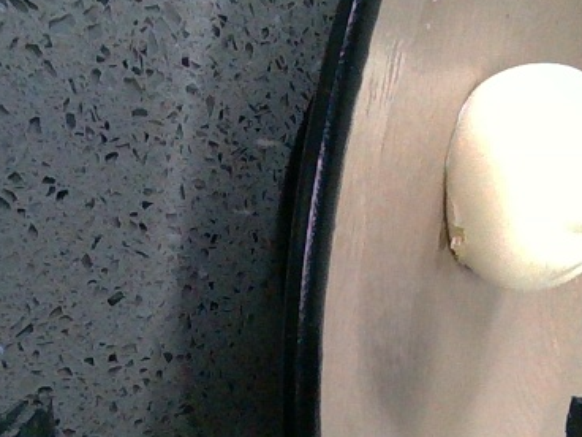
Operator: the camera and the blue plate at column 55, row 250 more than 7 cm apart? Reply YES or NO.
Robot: I don't see the blue plate anywhere in the frame.
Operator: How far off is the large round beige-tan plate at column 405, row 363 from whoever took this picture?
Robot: Around 16.2 cm.
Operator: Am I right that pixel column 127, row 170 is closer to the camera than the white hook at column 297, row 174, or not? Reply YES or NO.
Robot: I don't see the white hook anywhere in the frame.
